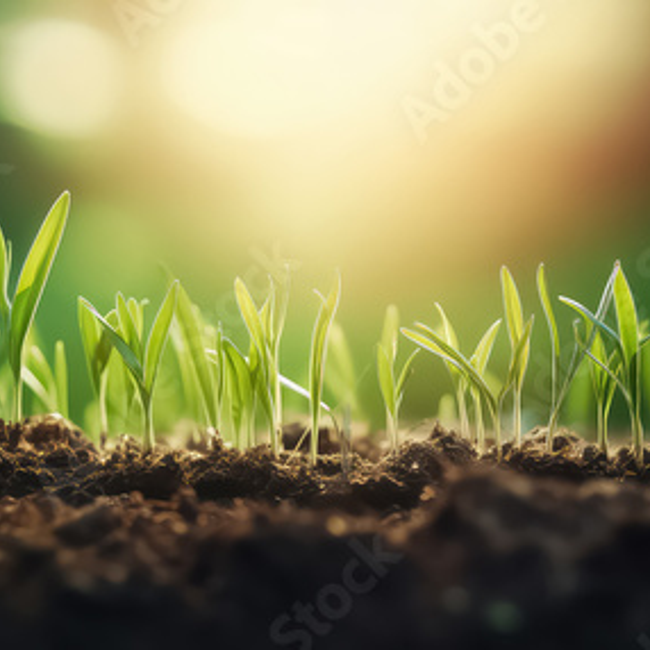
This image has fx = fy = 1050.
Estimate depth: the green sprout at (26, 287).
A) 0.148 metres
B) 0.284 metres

B

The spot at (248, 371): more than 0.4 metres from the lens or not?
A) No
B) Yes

A

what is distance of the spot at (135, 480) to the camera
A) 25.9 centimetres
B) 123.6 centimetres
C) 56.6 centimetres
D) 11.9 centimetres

A

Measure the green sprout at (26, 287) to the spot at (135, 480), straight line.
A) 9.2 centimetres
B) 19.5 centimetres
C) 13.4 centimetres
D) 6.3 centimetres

D

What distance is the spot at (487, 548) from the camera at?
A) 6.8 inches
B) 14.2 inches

A

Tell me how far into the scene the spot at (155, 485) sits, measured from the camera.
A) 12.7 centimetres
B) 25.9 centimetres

B

